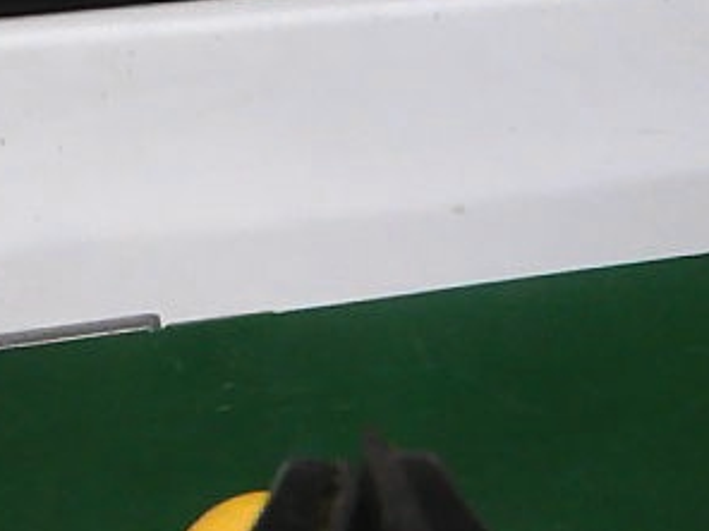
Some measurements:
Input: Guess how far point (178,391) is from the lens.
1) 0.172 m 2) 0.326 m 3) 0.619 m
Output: 2
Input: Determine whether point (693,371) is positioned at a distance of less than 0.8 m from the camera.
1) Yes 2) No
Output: 1
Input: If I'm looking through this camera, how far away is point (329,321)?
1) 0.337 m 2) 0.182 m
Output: 1
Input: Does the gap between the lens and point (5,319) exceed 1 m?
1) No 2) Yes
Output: 1
